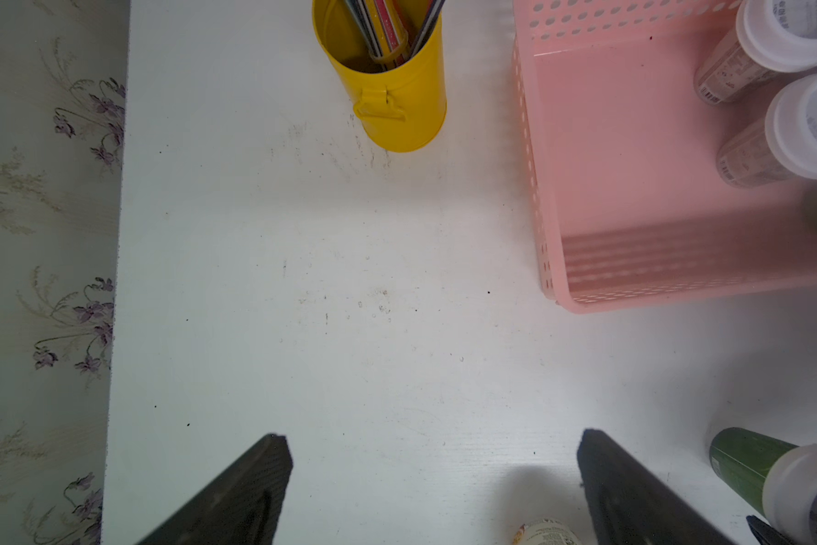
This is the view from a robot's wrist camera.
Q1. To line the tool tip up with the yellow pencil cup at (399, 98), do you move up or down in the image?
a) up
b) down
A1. a

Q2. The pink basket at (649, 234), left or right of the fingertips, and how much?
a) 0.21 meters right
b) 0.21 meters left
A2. a

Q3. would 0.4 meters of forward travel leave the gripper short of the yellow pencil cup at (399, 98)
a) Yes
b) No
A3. b

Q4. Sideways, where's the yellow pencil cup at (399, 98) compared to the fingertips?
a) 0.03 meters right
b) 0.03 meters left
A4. b

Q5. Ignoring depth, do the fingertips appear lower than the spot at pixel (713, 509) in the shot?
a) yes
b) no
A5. b

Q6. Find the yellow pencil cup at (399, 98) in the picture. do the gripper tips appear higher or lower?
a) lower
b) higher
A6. a

